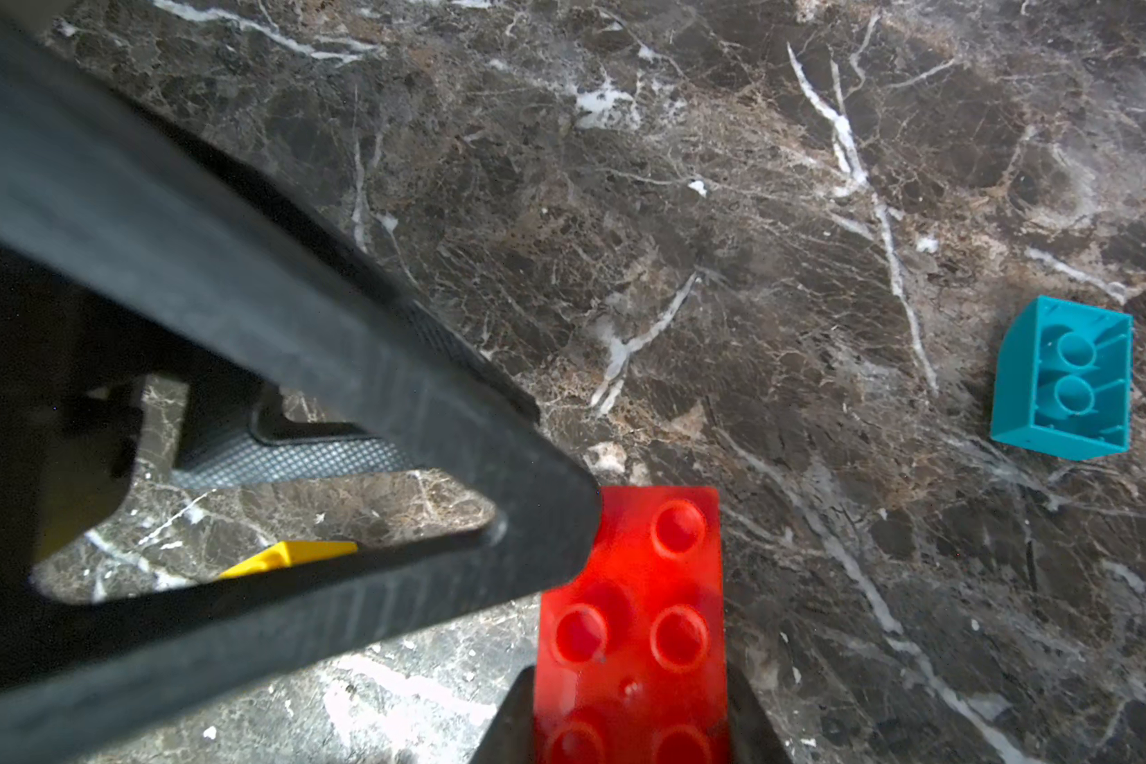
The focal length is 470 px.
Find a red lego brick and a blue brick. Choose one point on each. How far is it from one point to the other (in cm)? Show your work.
Red lego brick: pixel (630, 661), depth ~ 7.5 cm
Blue brick: pixel (1065, 357), depth ~ 17.1 cm
Offset across the image ~ 17.2 cm
Depth offset = 17.1 - 7.5 = 9.6 cm
Distance = sqrt(offset across the image**2 + depth offset**2) = sqrt(17.2**2 + 9.6**2) = 19.7 cm
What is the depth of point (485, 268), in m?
0.206
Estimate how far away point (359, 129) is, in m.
0.225
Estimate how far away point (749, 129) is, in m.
0.216
